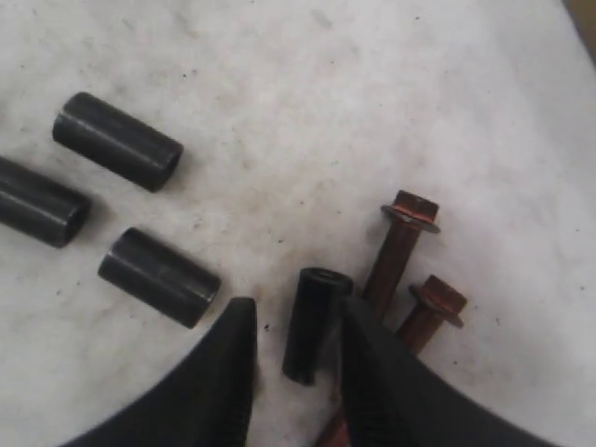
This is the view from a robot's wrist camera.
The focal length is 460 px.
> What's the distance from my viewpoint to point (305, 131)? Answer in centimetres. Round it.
15 cm
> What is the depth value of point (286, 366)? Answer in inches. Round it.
6 in
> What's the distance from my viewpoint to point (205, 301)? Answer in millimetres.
136 mm
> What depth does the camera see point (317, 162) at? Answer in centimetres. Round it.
15 cm
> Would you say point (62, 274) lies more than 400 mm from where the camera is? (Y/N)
N
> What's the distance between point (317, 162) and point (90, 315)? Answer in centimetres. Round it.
9 cm
